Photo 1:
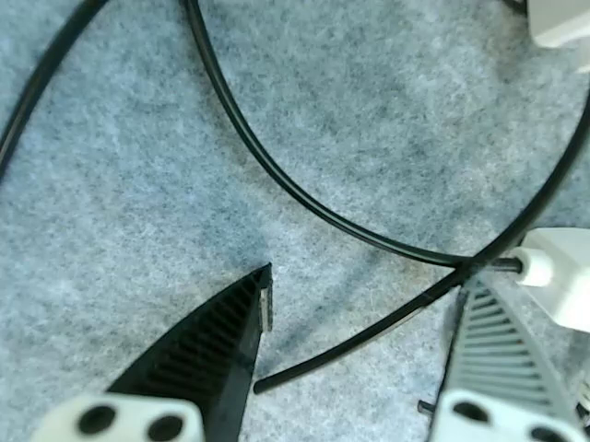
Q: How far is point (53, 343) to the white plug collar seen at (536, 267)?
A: 141 mm.
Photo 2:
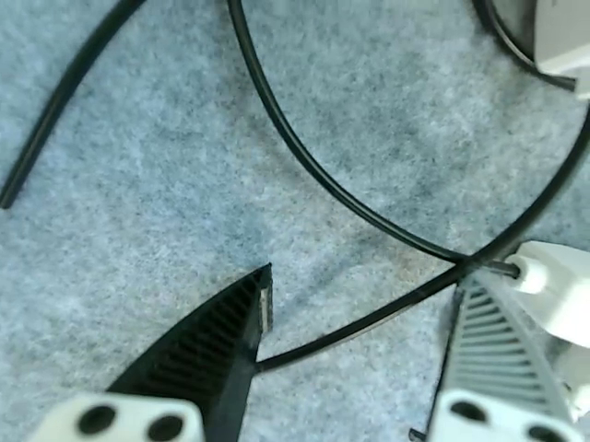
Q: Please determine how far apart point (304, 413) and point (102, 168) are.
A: 102 mm.
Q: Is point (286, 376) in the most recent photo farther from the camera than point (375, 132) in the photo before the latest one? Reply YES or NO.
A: YES.
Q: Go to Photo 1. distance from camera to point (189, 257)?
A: 122 mm.
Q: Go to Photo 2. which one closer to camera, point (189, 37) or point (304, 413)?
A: Point (189, 37).
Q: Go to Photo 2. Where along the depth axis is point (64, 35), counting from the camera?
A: 102 mm.
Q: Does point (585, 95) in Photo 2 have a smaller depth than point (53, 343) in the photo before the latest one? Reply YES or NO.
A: YES.
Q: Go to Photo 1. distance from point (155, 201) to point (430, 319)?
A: 93 mm.
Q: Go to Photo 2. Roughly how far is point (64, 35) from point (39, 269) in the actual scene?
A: 63 mm.
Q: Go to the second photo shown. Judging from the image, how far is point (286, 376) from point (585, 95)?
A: 117 mm.
